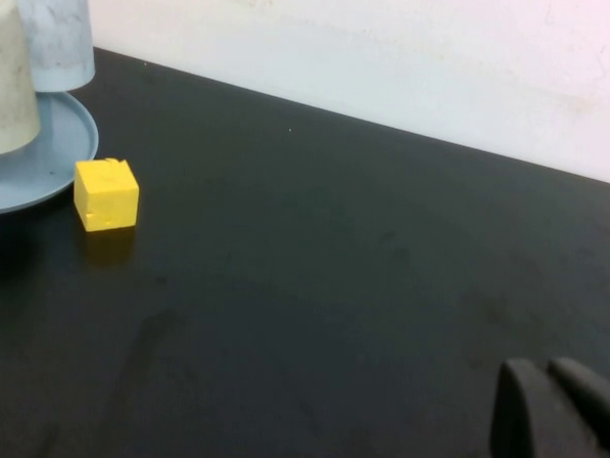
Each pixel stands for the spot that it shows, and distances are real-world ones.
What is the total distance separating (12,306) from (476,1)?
1.286 feet

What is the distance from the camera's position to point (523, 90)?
20.87 inches

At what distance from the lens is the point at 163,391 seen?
0.30m

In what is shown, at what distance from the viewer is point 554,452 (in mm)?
83

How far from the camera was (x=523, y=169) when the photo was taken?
568 mm

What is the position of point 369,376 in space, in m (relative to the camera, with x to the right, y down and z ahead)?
(0.036, 0.083, 0.347)

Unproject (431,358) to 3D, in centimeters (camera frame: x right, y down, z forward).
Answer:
(7.5, 7.7, 37.1)

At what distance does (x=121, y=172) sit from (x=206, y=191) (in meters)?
0.07

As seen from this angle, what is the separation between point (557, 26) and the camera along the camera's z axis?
49.3cm

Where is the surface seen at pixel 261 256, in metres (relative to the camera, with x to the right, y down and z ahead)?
(-0.028, 0.017, 0.391)

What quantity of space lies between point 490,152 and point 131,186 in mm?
347

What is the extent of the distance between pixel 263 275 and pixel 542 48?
0.30 metres

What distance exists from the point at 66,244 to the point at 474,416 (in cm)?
25.0

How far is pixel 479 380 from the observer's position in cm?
36.9

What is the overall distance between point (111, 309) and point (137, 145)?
14.8 cm

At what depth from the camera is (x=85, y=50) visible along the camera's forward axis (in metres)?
0.36

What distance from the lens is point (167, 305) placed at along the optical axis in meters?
0.34

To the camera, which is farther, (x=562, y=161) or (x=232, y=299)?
(x=562, y=161)

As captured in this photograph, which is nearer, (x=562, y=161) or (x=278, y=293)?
(x=278, y=293)

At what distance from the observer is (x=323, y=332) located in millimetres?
360
